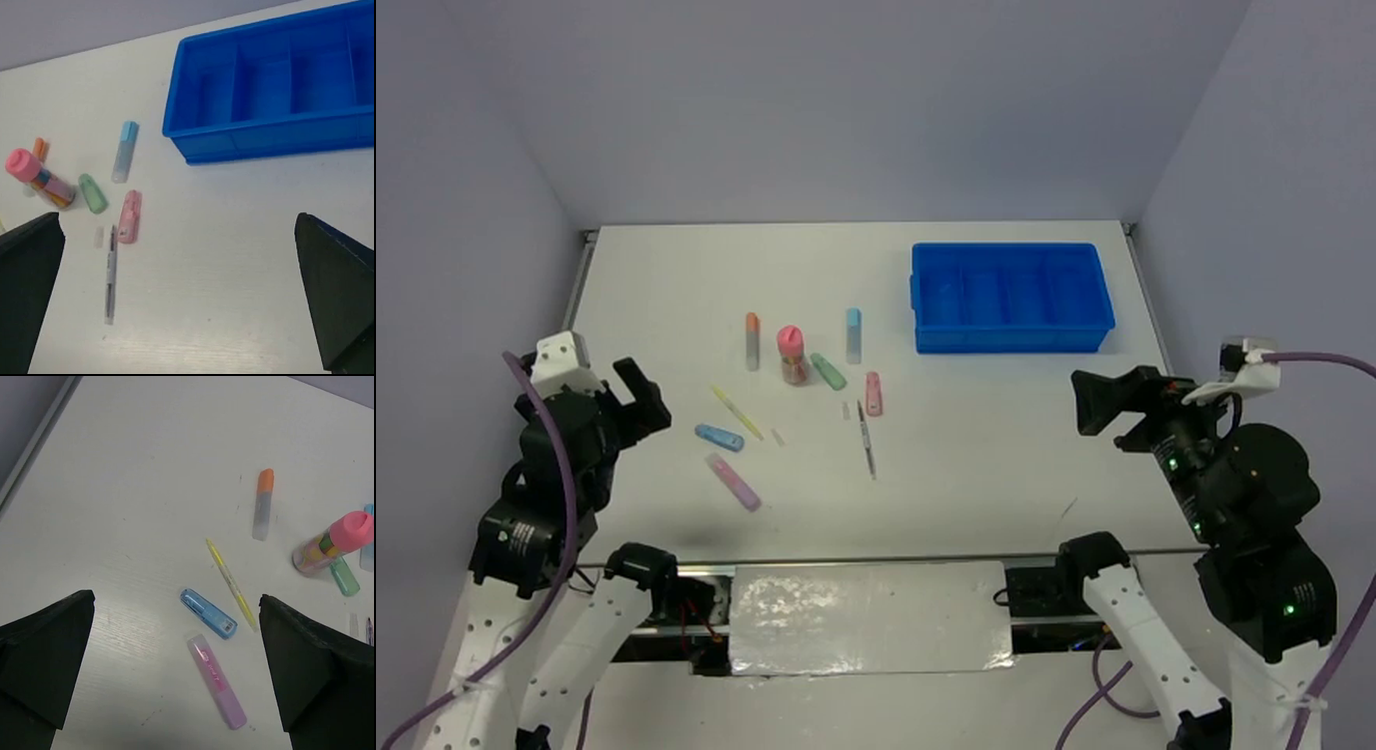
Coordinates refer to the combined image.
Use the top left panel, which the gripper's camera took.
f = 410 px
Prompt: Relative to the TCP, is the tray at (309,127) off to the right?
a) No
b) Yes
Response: b

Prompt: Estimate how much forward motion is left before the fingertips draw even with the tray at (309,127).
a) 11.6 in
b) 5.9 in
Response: a

